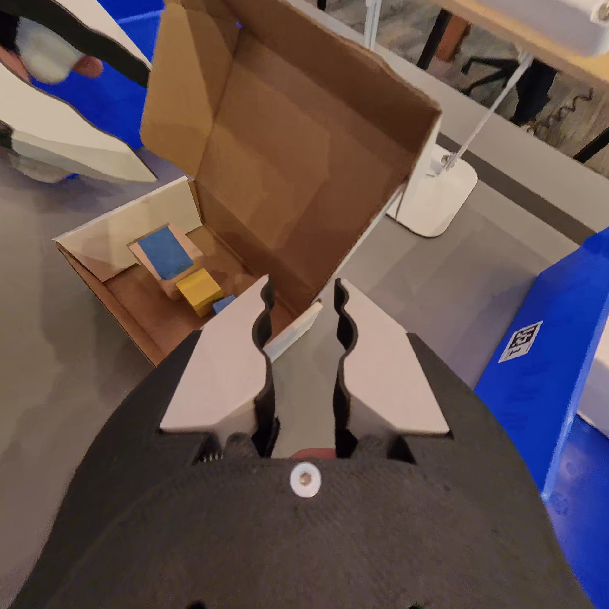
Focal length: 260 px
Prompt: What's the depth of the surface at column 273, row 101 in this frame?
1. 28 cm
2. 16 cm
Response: 2. 16 cm

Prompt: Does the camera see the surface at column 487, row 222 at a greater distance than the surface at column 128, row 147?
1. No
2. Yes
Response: 2. Yes

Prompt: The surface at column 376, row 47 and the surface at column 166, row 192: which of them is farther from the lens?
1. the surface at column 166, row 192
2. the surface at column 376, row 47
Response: 2. the surface at column 376, row 47

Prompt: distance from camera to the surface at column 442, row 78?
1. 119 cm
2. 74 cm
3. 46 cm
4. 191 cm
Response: 4. 191 cm

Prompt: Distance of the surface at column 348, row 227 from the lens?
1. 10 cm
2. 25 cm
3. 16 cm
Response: 3. 16 cm

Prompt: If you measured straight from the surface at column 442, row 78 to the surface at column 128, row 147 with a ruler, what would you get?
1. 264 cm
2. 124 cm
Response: 1. 264 cm

